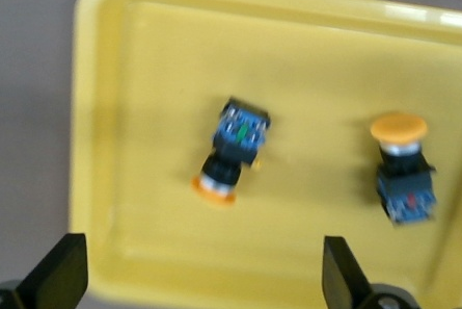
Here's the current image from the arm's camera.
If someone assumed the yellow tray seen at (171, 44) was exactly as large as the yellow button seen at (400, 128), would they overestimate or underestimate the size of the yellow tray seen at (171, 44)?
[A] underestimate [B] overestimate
[A]
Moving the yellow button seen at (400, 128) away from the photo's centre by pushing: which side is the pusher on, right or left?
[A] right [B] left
[B]
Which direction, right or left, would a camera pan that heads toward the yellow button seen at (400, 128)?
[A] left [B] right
[B]
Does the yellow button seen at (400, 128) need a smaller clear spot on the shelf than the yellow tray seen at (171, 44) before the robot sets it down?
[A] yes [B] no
[A]
